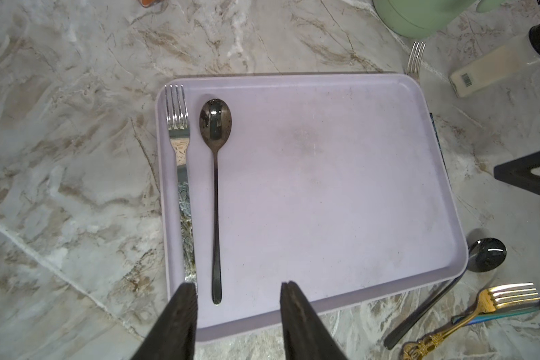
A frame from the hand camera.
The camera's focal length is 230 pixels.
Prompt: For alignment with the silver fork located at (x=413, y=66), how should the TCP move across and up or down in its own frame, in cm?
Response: 27.0 right; 5.1 up

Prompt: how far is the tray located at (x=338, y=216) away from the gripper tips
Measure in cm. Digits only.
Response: 22.0

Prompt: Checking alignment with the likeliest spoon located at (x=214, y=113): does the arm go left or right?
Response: left

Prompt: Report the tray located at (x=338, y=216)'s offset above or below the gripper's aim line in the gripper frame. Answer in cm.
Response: 9.5 down

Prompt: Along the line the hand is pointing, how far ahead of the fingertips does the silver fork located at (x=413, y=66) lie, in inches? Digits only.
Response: 12.6

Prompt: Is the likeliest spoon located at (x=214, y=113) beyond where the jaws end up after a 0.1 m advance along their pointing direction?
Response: yes

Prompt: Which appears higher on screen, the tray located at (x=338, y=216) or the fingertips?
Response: the tray located at (x=338, y=216)

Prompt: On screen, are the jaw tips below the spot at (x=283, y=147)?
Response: yes

